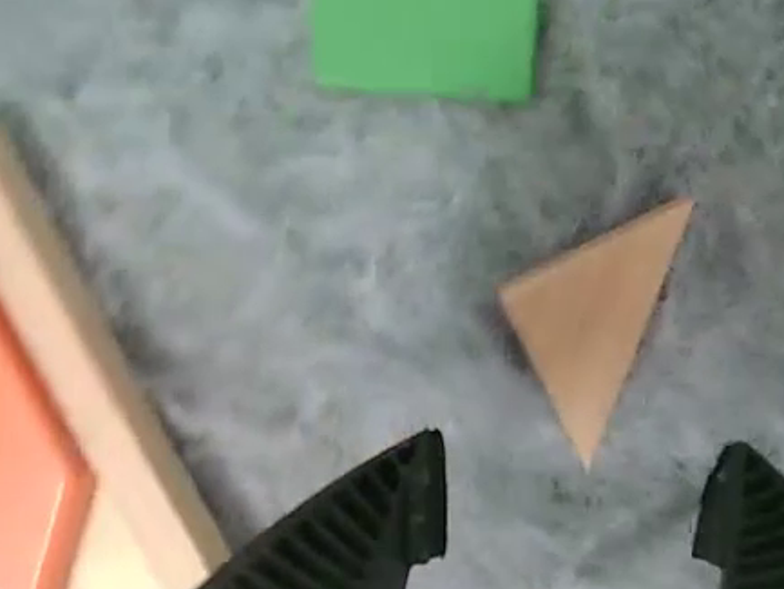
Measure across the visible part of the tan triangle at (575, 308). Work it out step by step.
Physical span ≈ 2.4 cm
Edges: (508, 282), (642, 334)
Span in pixels = sqrt((642 - 508)^2 + (334 - 282)^2) = 144 px
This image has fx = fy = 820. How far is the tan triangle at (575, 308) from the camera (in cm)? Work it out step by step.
Distance = focal length * physical span / span in pixels = 820 * 2.4 / 144 = 13.7 cm
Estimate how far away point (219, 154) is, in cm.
14.3
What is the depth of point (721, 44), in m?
0.135
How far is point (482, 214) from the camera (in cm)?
14.2
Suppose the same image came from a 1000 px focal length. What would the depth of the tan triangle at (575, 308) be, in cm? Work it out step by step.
Distance = focal length * physical span / span in pixels = 1000 * 2.4 / 144 = 16.7 cm
